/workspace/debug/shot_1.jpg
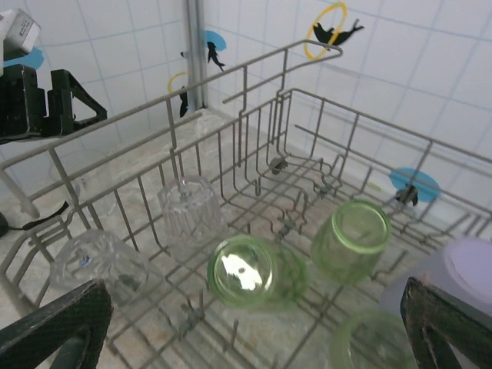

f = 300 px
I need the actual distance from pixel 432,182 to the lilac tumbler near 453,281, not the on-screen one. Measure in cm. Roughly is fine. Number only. 33
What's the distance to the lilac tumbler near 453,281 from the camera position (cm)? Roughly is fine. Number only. 24
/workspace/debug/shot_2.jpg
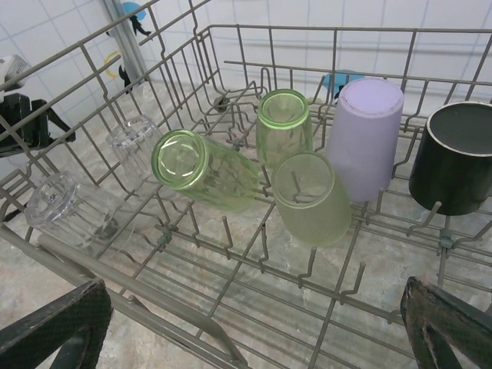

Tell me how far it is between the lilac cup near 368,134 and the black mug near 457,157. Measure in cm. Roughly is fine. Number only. 8
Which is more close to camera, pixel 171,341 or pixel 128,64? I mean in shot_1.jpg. pixel 171,341
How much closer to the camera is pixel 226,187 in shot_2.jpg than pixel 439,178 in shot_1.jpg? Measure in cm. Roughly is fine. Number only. 17
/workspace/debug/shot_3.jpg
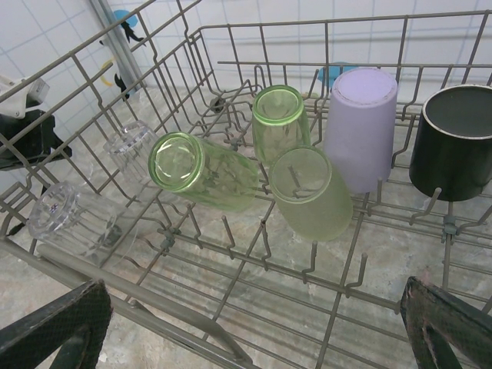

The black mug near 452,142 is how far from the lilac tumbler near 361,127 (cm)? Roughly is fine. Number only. 8
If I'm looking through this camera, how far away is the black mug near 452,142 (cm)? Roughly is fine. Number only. 28
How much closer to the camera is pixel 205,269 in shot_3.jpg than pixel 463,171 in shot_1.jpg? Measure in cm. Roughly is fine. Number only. 10
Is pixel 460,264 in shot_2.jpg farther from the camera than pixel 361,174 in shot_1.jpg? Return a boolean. False
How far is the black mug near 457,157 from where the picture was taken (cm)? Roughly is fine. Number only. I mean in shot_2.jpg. 28
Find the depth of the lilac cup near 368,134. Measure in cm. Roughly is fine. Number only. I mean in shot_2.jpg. 31
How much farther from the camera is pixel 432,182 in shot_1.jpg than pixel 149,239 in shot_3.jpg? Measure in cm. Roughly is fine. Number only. 9
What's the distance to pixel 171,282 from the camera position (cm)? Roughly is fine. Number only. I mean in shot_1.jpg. 38
